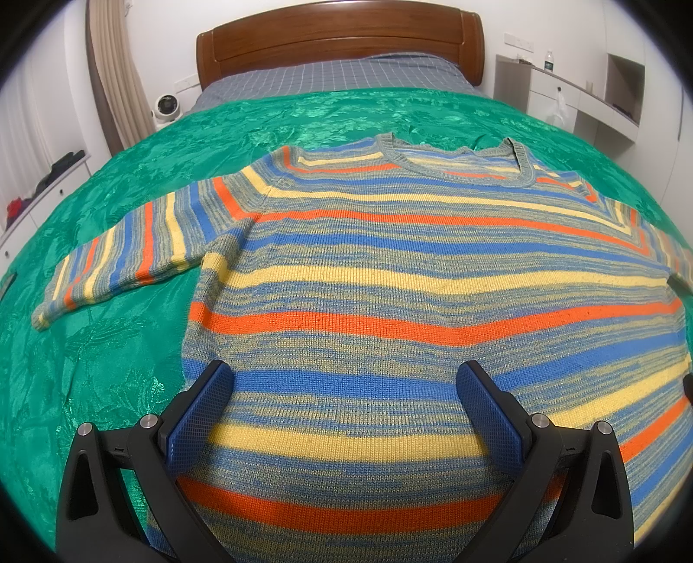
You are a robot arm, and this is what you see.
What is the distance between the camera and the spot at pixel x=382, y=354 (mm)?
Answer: approximately 94 millimetres
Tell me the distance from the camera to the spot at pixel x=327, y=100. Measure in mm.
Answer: approximately 519 millimetres
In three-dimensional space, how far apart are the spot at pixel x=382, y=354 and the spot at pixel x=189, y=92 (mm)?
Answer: approximately 2163 millimetres
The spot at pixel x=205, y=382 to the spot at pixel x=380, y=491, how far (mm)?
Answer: approximately 67 millimetres
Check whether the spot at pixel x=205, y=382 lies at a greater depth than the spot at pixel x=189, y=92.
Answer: no
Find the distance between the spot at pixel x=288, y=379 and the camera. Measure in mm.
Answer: approximately 89 millimetres
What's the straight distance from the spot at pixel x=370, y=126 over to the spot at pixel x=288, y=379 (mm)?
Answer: approximately 341 millimetres
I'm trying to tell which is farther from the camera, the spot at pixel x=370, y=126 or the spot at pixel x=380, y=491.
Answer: the spot at pixel x=370, y=126
